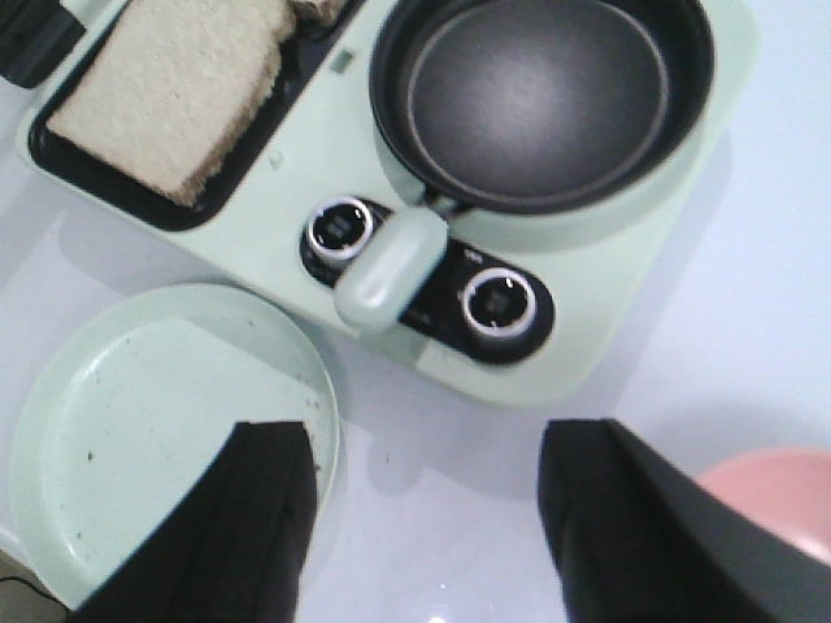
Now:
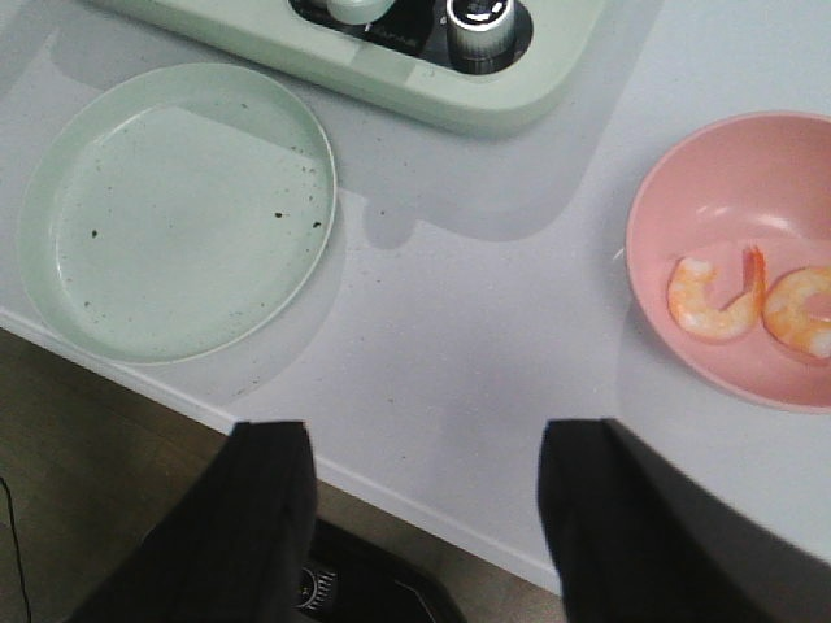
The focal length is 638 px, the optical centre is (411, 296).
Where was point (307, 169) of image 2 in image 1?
[311, 402]
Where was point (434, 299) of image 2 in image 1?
[435, 568]
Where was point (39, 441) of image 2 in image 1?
hidden
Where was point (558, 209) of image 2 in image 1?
hidden
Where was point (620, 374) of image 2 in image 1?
out of view
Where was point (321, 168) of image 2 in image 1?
[325, 404]
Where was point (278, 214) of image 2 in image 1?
hidden
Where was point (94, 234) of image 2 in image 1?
[89, 457]
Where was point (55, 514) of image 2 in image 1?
hidden
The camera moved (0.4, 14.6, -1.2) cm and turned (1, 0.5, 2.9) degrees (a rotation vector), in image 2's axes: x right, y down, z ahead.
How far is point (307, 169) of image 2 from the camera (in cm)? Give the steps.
Match in image 1: (311, 402)
Lens distortion: small
With the camera's turn undone = (311, 402) rotated by (-1, -0.5, -2.9) degrees = (311, 419)
Shift in y = 419 - 169 = 250 px
Pixels from centre = 419 - 296 = 123 px
Depth = (focal length * move down - pixels from centre * move ahead) / shift = (638 * 14.6 - 123 * (-1.2)) / 250 = (9314.8 - (-147.6)) / 250 = 9462.4 / 250 = 37.8 cm
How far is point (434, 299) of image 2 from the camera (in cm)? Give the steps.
Match in image 1: (435, 568)
Lens distortion: small
With the camera's turn undone = (435, 568) rotated by (-1, -0.5, -2.9) degrees = (444, 580)
Shift in y = 580 - 299 = 281 px
Pixels from centre = 580 - 296 = 284 px
Depth = (focal length * move down - pixels from centre * move ahead) / shift = (638 * 14.6 - 284 * (-1.2)) / 281 = (9314.8 - (-340.8)) / 281 = 9655.6 / 281 = 34.4 cm
